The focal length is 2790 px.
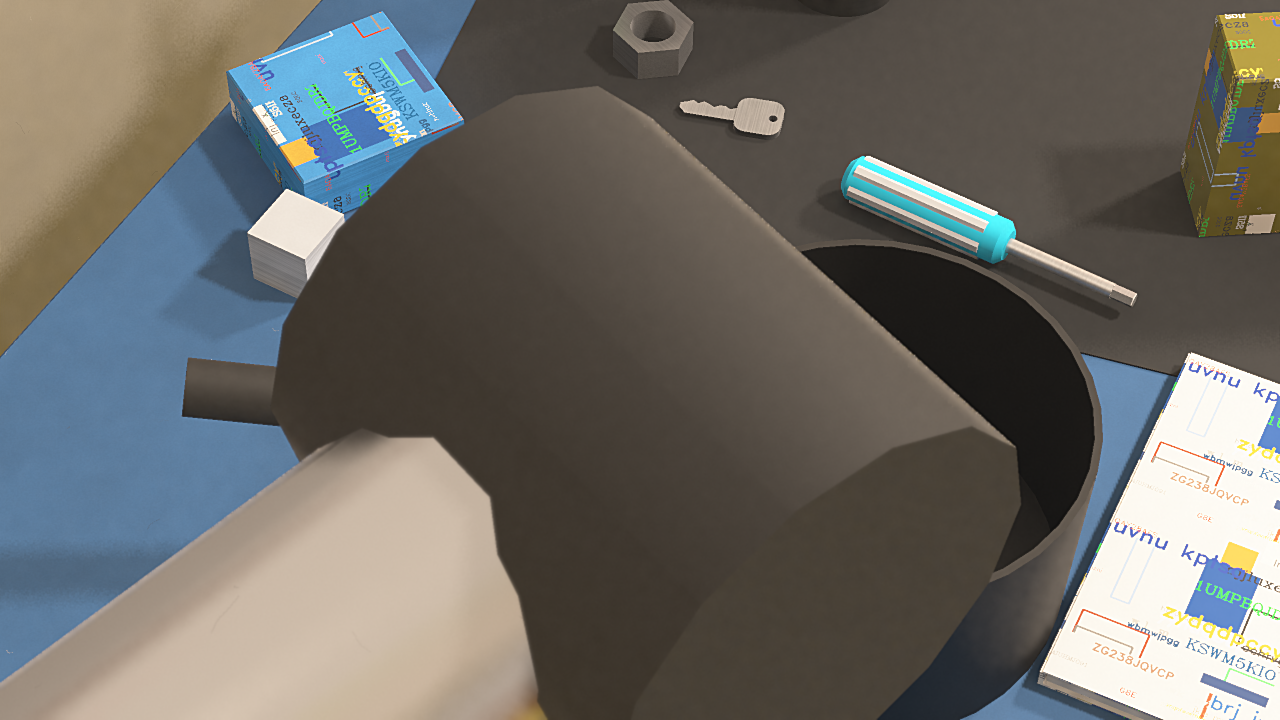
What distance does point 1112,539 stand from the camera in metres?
1.10

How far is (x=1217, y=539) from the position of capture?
1.10 m

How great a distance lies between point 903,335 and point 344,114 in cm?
27.0

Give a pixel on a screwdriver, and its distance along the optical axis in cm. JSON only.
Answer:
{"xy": [955, 221], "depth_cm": 119.0}

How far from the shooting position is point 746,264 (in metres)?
0.57

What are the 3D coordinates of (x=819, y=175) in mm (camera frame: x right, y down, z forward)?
(79, -81, 1231)

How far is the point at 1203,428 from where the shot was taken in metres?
1.13

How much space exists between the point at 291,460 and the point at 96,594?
97 mm

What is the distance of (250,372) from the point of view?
1.00m

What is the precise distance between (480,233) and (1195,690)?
1.851 feet

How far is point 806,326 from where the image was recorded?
55.6 centimetres

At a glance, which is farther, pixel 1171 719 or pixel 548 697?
pixel 1171 719

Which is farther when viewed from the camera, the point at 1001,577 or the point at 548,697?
the point at 1001,577

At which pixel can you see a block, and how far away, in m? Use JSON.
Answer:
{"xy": [291, 241], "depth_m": 1.166}

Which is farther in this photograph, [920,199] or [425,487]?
[920,199]

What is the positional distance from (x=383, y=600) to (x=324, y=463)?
3.8 cm

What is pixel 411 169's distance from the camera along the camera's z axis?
578mm

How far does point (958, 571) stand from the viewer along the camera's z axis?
592 mm

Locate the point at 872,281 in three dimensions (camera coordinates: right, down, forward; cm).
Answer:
(9.1, -3.1, 109.6)
